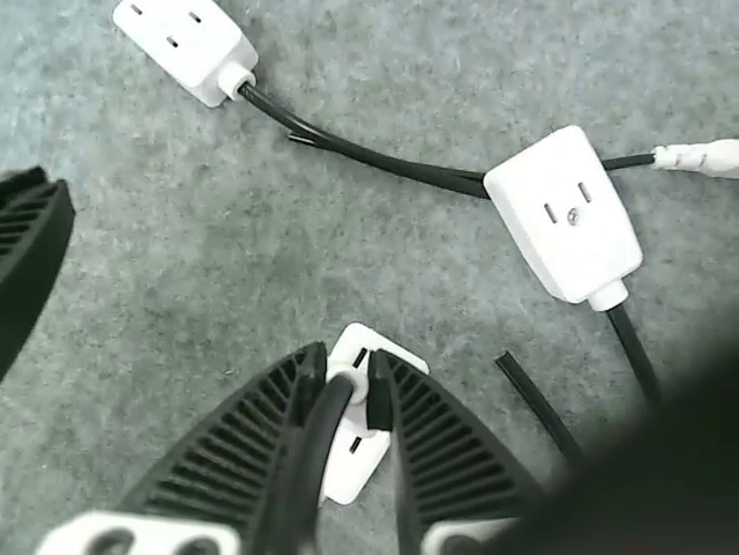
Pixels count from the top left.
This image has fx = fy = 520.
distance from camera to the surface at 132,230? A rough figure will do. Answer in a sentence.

I'd estimate 196 mm.

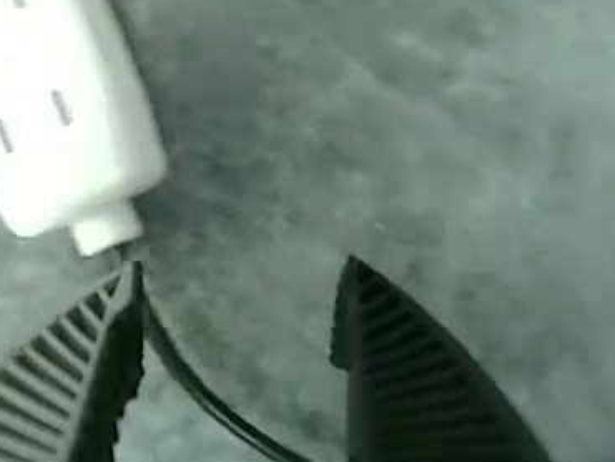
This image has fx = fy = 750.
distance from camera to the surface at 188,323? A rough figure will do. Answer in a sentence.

I'd estimate 152 mm.

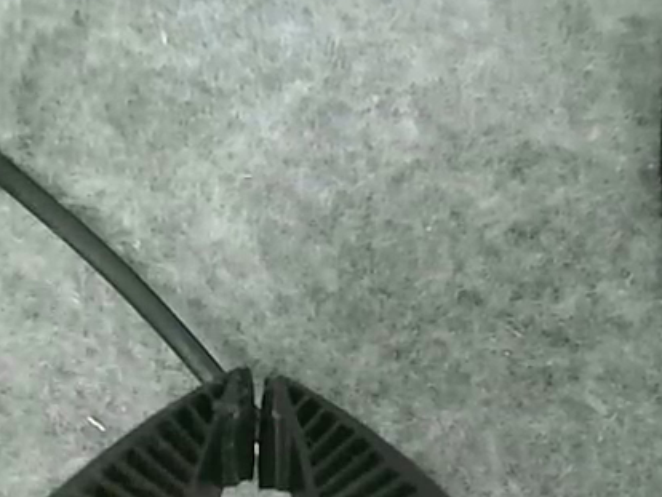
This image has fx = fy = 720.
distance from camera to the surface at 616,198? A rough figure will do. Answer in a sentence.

I'd estimate 155 mm.

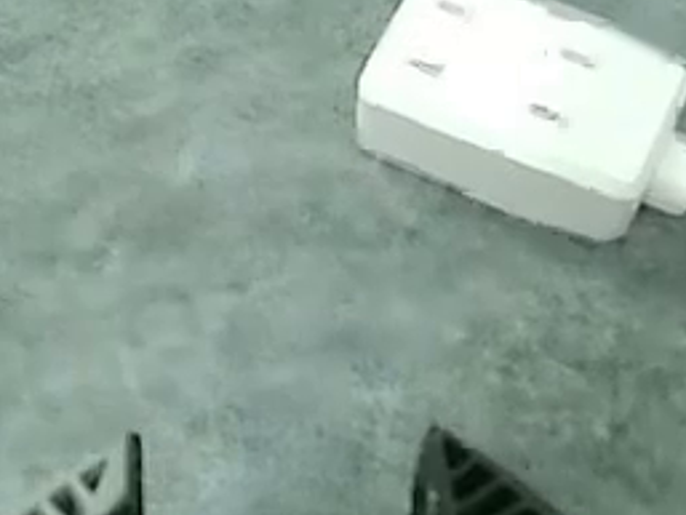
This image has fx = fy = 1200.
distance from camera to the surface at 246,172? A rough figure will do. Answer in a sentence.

I'd estimate 208 mm.

